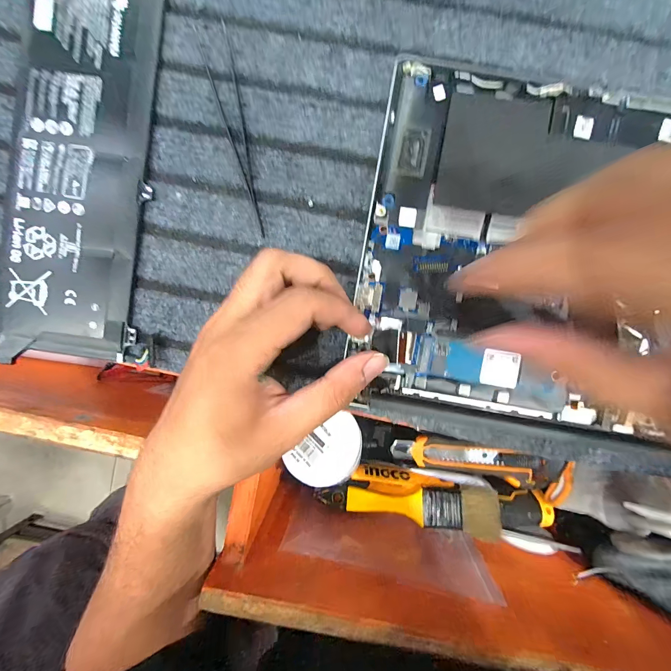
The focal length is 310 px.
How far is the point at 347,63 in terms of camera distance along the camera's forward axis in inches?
7.99

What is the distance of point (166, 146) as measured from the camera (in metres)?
0.207

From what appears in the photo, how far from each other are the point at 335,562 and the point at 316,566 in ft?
0.062

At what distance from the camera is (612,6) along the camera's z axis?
7.73 inches

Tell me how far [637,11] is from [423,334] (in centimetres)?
24.2

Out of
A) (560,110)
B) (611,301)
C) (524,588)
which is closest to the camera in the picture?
(611,301)

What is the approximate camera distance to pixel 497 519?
1.010 ft

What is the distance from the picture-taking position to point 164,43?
0.204m

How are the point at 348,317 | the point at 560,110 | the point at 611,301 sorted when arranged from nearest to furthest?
the point at 611,301 < the point at 348,317 < the point at 560,110

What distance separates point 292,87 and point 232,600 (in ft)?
1.153

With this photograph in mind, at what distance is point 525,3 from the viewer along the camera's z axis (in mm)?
198

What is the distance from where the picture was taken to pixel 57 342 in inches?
8.04

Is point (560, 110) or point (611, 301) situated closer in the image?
point (611, 301)

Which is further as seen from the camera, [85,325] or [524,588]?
[524,588]

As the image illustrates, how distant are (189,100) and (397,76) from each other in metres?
0.135

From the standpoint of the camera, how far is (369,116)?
7.99 inches

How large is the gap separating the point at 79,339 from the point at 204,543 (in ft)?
0.536

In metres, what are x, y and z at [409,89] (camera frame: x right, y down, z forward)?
(0.045, -0.149, 0.189)

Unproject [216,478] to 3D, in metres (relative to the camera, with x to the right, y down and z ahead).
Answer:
(-0.058, 0.071, 0.155)

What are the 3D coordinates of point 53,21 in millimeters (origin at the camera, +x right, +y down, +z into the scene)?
(-181, -201, 201)

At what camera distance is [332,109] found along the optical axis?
0.667 ft

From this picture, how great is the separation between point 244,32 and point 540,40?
0.189m

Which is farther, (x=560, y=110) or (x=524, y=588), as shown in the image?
(x=524, y=588)
